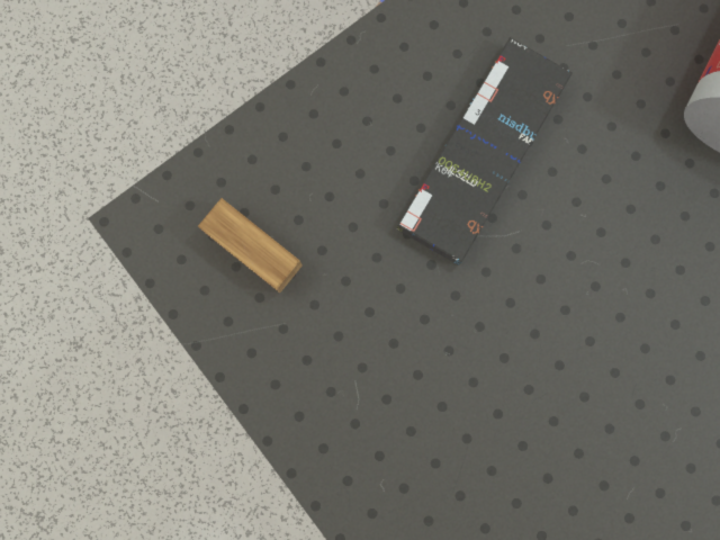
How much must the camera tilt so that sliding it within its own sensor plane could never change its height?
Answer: approx. 6°
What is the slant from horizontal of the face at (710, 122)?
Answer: approx. 90°
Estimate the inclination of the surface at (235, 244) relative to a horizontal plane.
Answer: approx. 1°
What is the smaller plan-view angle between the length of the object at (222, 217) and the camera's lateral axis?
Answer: approx. 39°
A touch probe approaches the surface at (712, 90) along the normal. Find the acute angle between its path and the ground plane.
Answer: approx. 25°
